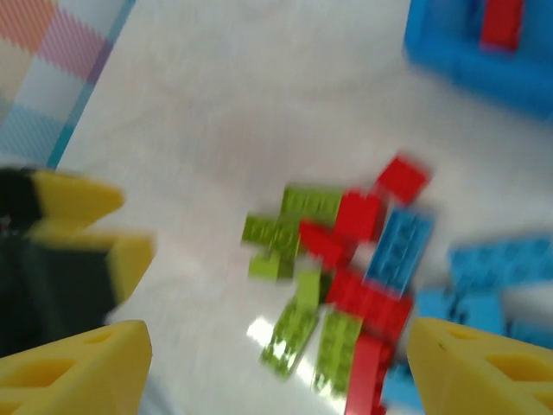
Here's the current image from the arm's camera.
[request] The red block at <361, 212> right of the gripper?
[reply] yes
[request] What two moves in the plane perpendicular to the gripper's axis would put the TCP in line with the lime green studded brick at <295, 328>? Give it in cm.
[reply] right: 1.8 and down: 15.9
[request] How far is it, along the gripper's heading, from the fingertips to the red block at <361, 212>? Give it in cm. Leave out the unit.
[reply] 17.7
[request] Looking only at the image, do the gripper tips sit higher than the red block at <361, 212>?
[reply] no
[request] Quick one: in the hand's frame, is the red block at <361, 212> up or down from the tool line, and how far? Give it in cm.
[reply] down: 5.1
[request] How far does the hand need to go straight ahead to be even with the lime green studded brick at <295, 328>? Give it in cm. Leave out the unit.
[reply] 15.9
